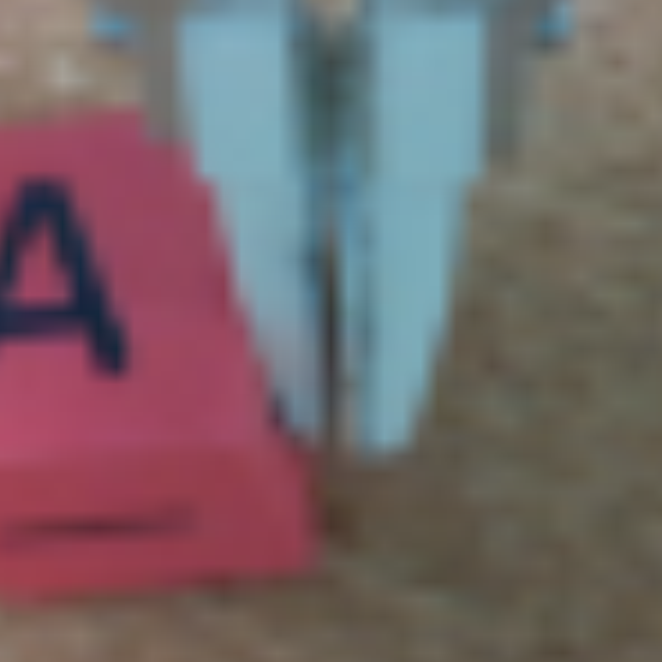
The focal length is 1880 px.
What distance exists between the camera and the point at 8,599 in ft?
0.621

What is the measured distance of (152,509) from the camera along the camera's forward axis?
0.830 feet

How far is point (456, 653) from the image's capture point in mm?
186

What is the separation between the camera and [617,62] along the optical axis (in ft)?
0.709

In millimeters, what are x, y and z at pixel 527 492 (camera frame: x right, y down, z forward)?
(20, 17, 193)

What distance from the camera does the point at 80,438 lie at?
0.761 feet

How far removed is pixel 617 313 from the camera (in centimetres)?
20.2

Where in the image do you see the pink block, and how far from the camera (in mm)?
[98,366], 236 mm

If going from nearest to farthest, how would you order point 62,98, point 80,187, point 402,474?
point 402,474
point 62,98
point 80,187

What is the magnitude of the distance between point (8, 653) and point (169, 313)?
60 mm

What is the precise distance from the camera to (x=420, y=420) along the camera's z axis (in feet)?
0.650

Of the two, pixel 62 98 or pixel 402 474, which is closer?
pixel 402 474

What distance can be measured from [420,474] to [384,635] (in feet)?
0.058

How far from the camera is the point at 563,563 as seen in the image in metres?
0.190

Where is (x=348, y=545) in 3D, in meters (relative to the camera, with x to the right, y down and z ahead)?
(0.002, 0.022, 0.193)

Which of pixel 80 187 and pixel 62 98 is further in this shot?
pixel 80 187

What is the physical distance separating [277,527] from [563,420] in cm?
7.9
